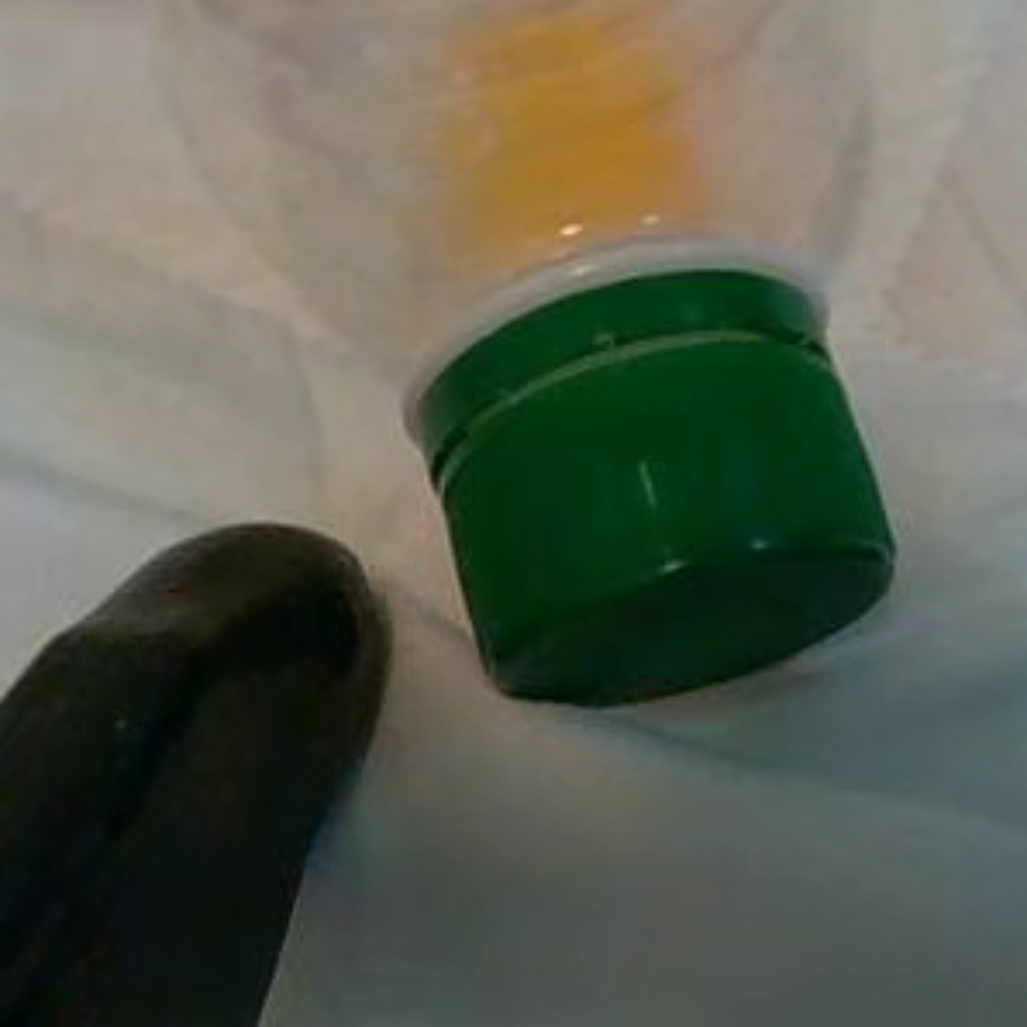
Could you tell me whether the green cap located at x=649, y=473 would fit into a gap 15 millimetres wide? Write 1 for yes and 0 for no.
0
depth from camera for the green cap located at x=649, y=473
88 millimetres
